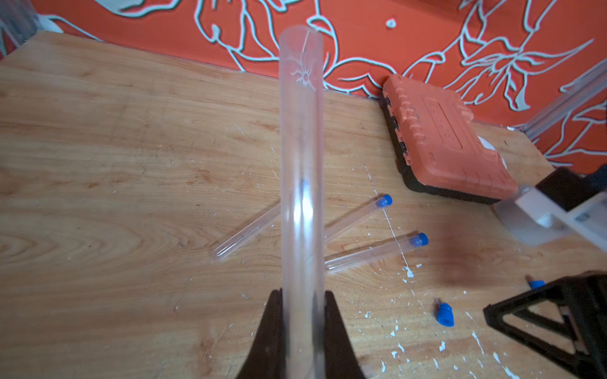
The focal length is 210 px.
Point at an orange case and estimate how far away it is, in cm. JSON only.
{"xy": [445, 154], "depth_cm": 35.3}
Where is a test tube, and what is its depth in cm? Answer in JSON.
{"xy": [376, 253], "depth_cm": 28.4}
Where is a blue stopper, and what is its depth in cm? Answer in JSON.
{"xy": [445, 311], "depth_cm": 25.4}
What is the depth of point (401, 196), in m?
0.35
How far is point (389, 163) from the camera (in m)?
0.39
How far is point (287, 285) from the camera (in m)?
0.07
